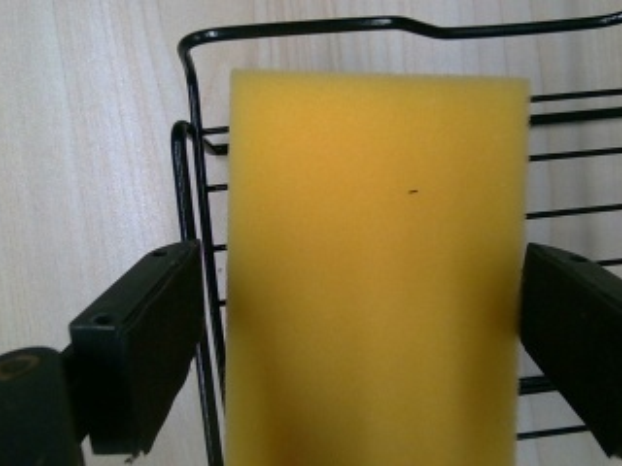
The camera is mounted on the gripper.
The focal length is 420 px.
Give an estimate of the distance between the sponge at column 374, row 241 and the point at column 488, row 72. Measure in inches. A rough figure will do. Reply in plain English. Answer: Close to 4 inches.
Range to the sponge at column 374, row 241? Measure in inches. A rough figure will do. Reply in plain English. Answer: Somewhere near 4 inches.
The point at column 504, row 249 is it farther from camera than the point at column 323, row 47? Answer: no
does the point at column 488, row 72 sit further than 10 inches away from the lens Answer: no
